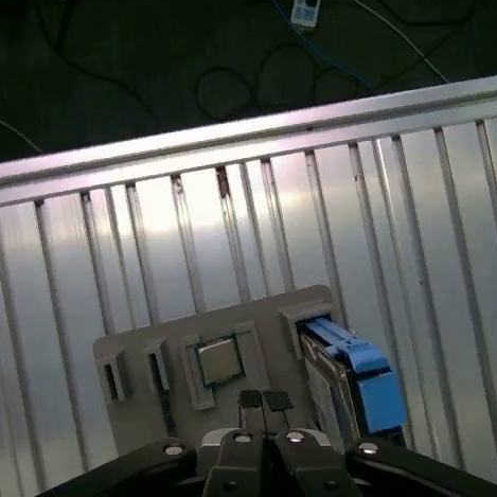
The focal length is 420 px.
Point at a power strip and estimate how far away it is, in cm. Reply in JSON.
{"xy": [306, 22], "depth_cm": 122.1}
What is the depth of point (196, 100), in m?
1.21
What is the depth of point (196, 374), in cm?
34.5
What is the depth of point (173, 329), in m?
0.35
